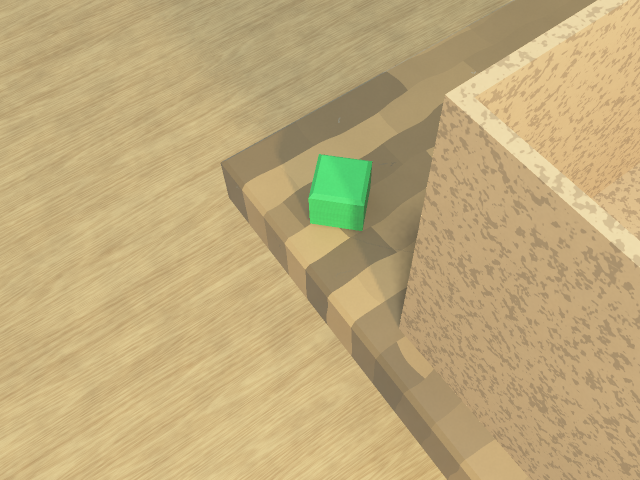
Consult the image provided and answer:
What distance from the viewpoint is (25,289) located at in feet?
4.01

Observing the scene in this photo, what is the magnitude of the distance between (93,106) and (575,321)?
142.6 centimetres

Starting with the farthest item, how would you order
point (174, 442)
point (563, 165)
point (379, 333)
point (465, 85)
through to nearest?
point (174, 442) → point (379, 333) → point (563, 165) → point (465, 85)

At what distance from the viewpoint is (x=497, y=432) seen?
0.22 metres

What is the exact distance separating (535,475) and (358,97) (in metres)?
0.17

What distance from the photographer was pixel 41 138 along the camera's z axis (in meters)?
1.40

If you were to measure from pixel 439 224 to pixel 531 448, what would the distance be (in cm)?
7.8

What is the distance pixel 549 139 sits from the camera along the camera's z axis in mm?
185

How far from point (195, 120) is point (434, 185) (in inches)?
51.21

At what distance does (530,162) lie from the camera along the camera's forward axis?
0.427 feet

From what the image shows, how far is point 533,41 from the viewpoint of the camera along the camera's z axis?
146 millimetres

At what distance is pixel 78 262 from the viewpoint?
1.25 meters

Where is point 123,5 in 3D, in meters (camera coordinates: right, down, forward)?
(-0.454, -0.542, 1.591)

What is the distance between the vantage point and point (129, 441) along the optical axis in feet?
3.56

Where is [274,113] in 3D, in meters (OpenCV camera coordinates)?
(-0.094, -0.260, 1.417)

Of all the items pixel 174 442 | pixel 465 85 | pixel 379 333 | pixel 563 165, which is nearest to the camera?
pixel 465 85

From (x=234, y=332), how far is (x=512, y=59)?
1.06m

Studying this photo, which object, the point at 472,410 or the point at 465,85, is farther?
the point at 472,410

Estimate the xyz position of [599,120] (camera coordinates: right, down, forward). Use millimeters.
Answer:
(82, -35, 201)

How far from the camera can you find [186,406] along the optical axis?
1.11 meters

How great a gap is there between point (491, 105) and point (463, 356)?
0.09 metres

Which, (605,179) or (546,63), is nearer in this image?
(546,63)
